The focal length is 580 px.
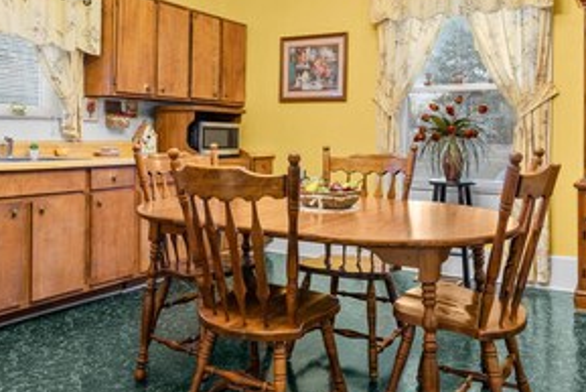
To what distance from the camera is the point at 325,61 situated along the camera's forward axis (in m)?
5.15

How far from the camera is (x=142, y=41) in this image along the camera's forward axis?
4507 millimetres

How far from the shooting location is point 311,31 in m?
5.21

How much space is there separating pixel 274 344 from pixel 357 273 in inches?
33.3

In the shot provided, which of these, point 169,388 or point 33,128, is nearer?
point 169,388

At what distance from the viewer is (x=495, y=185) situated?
449 centimetres

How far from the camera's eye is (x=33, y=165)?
345 centimetres

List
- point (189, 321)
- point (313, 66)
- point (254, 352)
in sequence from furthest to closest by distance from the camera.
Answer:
point (313, 66) → point (189, 321) → point (254, 352)

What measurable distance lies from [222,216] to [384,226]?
0.64 metres

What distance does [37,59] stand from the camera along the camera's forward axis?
13.6 ft

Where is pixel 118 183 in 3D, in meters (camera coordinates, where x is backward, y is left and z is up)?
(-4.00, 1.18, 0.10)

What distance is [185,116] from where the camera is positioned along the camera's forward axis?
496 centimetres

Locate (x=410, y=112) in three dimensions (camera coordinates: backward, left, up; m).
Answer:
(-4.87, -1.00, 0.72)

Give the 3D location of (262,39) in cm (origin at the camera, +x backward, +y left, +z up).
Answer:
(-550, 29, 151)

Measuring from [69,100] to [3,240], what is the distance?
132 cm

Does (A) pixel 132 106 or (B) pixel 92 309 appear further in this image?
(A) pixel 132 106

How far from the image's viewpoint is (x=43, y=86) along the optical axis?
422 cm

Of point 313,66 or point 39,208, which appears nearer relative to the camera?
point 39,208

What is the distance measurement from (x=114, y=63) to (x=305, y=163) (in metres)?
1.97

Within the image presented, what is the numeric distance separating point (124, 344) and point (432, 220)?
1.80m

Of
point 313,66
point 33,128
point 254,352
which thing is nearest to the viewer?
point 254,352

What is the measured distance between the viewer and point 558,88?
4170mm

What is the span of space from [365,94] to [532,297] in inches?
82.1
